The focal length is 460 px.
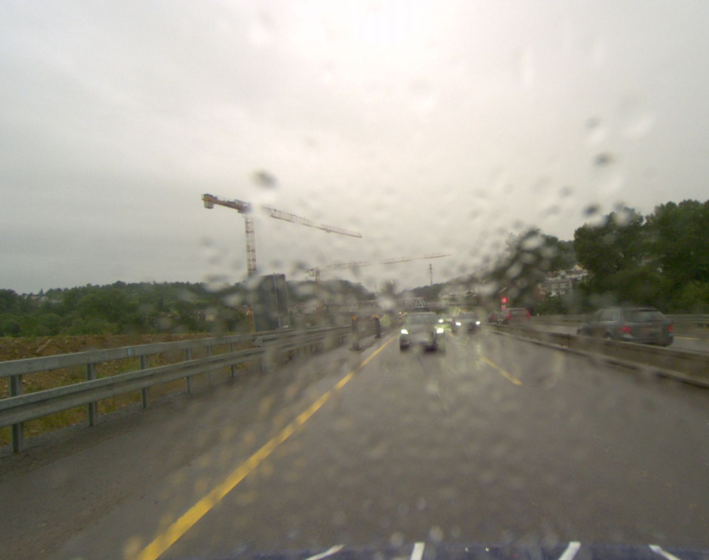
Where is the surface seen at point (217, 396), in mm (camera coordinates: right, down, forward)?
(-2880, 2563, 10384)

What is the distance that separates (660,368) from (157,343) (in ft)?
69.6

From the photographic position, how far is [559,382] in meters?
9.18

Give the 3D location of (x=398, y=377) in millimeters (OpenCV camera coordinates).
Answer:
(1182, 2458, 11359)

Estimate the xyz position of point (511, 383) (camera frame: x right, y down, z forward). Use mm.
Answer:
(3466, 2251, 9513)

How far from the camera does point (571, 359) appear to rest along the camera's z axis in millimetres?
13247

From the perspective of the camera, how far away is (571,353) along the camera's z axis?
13.9m

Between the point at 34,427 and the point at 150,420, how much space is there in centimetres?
243

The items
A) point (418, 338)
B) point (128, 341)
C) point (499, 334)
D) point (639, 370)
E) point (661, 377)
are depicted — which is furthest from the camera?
point (499, 334)

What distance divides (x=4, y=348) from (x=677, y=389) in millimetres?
18746

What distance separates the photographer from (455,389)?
9083mm

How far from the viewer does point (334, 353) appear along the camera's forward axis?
19838 millimetres

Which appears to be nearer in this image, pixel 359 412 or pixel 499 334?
pixel 359 412

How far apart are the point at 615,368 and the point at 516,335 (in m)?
11.6

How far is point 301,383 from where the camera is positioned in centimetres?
1139

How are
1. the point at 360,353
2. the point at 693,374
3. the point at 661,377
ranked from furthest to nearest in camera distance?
1. the point at 360,353
2. the point at 661,377
3. the point at 693,374

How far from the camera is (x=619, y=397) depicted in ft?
24.0

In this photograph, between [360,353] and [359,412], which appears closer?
[359,412]

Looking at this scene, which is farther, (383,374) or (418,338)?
(418,338)

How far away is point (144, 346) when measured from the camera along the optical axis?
2228 centimetres

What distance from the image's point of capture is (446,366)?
1271 centimetres

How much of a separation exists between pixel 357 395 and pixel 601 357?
23.3 ft

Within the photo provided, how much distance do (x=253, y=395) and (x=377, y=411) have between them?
11.7 ft
